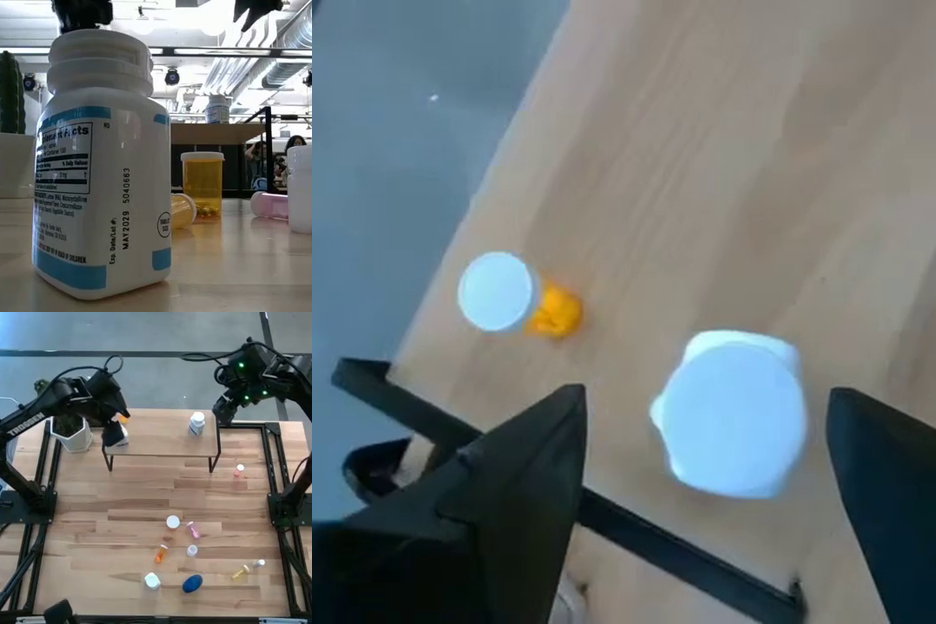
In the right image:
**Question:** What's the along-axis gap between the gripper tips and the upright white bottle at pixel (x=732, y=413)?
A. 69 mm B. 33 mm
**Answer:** B.

